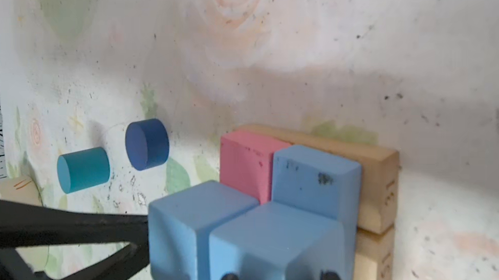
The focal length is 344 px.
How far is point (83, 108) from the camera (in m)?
0.316
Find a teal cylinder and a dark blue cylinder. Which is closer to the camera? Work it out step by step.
Teal cylinder: pixel (83, 169), depth ≈ 27.5 cm
Dark blue cylinder: pixel (145, 145), depth ≈ 21.6 cm
Compare the depths: 21.6 < 27.5
Closer to the camera: dark blue cylinder
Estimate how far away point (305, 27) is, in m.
0.147
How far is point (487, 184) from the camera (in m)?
0.107
